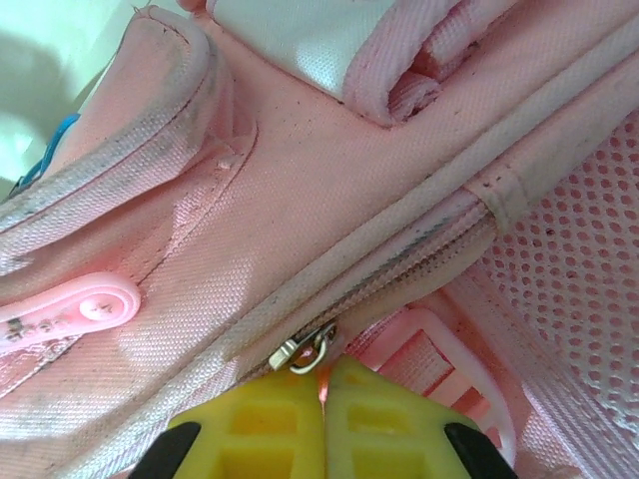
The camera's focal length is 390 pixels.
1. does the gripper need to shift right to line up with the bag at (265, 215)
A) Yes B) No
B) No
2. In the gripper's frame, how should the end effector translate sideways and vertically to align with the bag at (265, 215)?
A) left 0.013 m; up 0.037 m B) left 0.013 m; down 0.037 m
A) left 0.013 m; up 0.037 m
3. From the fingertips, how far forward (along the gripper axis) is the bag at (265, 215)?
0.013 m
